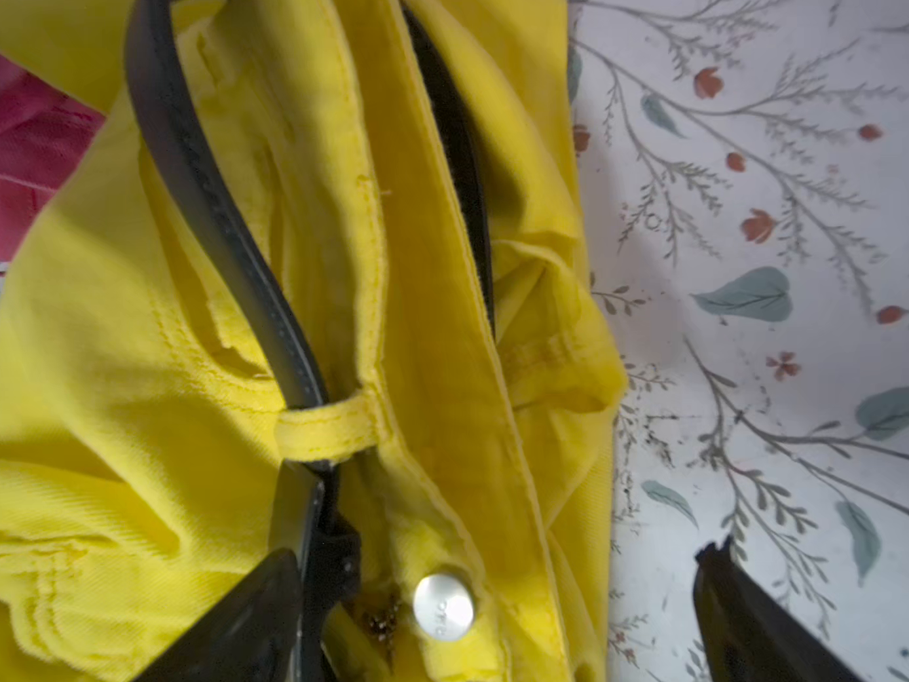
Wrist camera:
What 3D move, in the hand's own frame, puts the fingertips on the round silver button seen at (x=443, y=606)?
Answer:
1.5 cm left, 2.0 cm down, 0.7 cm forward
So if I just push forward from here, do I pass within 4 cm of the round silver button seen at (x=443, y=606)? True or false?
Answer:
true
